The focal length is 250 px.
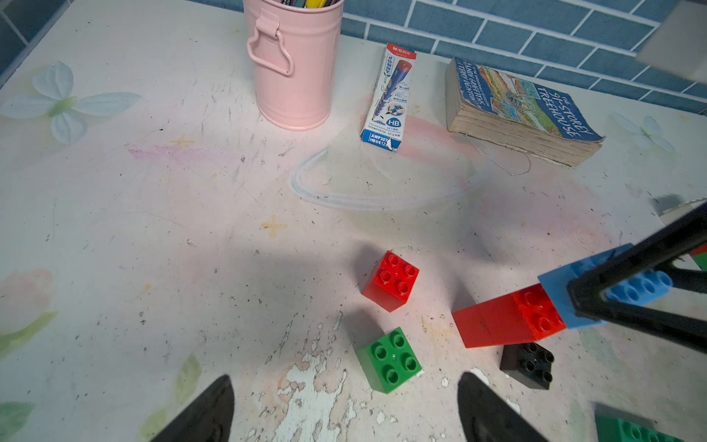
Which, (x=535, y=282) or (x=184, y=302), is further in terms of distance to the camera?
(x=535, y=282)

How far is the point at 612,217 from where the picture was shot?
13.31 inches

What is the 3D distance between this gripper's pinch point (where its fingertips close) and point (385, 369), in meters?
0.094

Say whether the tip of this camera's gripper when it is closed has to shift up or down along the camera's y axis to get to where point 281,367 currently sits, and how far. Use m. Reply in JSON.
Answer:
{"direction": "down", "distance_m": 0.050}

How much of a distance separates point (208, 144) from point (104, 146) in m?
0.099

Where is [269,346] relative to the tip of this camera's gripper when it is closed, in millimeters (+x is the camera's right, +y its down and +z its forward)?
(-63, 36, 112)

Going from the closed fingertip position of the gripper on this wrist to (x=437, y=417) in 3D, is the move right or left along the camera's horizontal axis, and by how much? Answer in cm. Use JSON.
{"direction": "right", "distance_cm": 7.6}

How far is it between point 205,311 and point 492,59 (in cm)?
59.5

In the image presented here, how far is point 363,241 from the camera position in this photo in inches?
10.24

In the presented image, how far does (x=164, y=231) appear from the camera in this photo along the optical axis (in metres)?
0.232

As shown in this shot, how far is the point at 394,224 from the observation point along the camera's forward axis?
274mm

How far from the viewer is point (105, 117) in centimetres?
27.1

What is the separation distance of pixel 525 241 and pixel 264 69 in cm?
34.1

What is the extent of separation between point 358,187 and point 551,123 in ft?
0.952

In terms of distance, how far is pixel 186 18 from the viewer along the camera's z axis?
35.8 cm

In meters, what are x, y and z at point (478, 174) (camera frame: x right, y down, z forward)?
(0.175, -0.076, 0.326)

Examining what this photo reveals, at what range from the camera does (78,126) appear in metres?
0.261

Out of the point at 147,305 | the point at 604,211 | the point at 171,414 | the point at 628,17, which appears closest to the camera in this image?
the point at 171,414

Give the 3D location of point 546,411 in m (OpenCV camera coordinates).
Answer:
(0.182, 0.147, 0.223)

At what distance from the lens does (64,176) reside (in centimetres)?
23.8

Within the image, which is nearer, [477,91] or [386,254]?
[386,254]

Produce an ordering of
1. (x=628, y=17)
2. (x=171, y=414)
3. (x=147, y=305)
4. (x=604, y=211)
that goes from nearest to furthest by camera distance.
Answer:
(x=171, y=414), (x=147, y=305), (x=604, y=211), (x=628, y=17)

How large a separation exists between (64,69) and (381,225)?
40.3 cm

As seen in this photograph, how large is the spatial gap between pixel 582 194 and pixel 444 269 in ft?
0.842

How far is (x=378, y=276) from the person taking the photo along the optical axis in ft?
0.674

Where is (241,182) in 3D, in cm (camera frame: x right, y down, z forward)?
(-11.1, -5.3, 26.5)

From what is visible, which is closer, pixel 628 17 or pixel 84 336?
pixel 84 336
